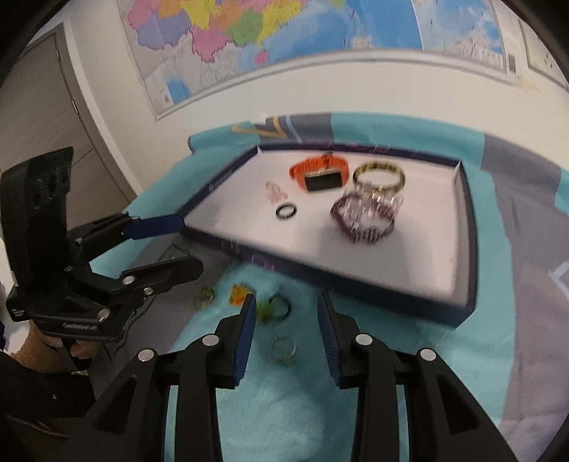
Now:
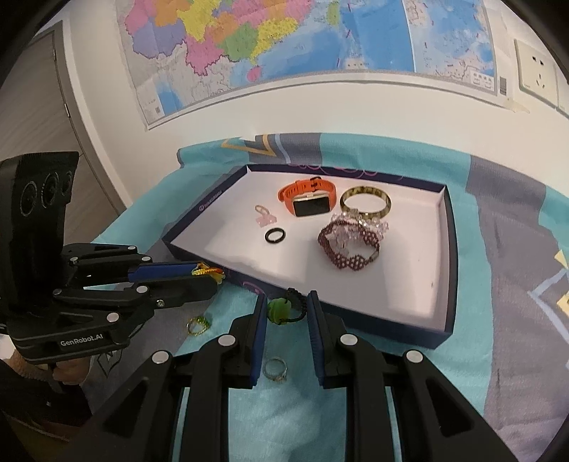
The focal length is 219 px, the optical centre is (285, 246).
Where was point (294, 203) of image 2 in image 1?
[306, 179]
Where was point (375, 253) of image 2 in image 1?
[390, 226]
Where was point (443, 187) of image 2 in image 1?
[458, 162]
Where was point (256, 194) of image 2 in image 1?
[266, 172]
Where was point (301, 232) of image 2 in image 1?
[313, 207]
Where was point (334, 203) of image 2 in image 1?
[347, 178]
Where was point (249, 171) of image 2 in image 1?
[260, 150]
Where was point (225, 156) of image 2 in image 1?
[236, 141]
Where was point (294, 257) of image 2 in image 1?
[306, 232]
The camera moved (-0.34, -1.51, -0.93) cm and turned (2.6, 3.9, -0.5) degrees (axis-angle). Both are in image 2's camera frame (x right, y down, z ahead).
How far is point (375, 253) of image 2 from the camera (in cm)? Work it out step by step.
Same point in image 1: (390, 226)
Lens distortion: too large to triangulate
Estimated depth ~ 19.0 cm
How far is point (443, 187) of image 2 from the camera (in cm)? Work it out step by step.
Same point in image 1: (458, 162)
Lens distortion: too large to triangulate
Estimated depth ~ 20.1 cm
